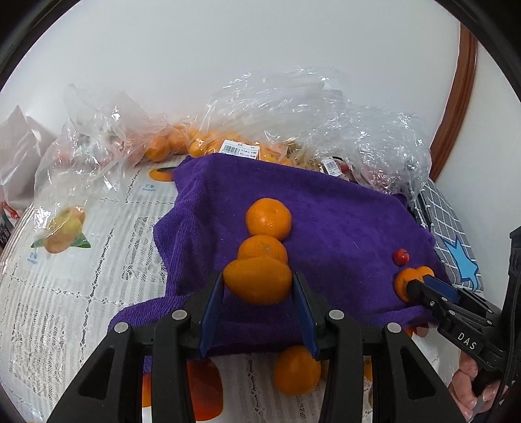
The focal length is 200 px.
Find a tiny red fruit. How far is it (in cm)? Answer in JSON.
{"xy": [400, 256], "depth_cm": 21.1}
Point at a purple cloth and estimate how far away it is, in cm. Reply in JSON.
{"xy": [348, 229], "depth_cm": 24.3}
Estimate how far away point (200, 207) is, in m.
0.168
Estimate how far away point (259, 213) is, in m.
0.174
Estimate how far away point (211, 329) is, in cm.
8.0
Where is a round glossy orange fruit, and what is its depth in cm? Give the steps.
Location: (257, 246)
Edge pixels: (240, 245), (285, 250)
Size in the image = √((285 - 240)² + (250 - 245)²) = 45 px
True size ≈ 3.6 cm
Distance from the camera = focal length × true size / size in the image = 200 × 3.6 / 45 = 16.0 cm
